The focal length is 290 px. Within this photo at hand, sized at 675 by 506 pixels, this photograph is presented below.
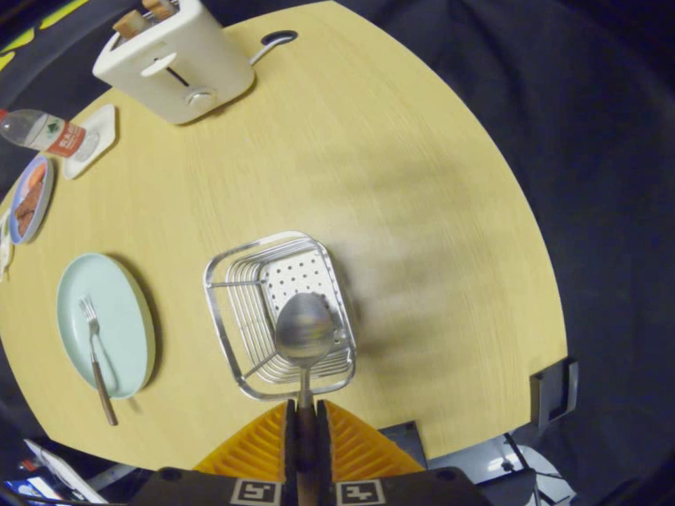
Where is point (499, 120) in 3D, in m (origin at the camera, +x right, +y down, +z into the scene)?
(0.212, -0.201, 0.284)

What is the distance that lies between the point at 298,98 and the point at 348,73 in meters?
0.076

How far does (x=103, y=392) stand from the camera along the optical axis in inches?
8.49

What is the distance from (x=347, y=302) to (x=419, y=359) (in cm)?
9.0

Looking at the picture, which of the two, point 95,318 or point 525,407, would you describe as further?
point 95,318

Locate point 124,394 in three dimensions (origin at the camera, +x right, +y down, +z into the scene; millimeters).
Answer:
(-260, 194, 233)

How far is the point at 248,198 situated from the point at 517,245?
0.894 feet

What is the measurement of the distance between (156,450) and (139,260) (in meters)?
0.311

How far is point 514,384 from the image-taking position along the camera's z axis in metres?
0.218

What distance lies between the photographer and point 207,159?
28.5 centimetres

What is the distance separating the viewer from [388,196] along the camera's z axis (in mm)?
260

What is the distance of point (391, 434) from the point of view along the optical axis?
21.6cm

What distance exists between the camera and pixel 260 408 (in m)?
0.240

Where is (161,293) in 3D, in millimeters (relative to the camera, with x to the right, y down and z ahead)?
(-190, 47, 266)

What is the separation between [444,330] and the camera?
0.236 metres

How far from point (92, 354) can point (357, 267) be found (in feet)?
1.166

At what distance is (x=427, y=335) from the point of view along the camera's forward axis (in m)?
0.237

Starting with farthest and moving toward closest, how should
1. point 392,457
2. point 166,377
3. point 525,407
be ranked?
1. point 166,377
2. point 525,407
3. point 392,457

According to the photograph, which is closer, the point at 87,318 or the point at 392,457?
the point at 392,457

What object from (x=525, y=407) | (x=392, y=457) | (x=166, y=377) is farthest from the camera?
(x=166, y=377)

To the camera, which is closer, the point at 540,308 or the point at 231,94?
the point at 540,308

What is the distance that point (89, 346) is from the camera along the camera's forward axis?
260 mm

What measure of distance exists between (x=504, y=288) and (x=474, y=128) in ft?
0.647
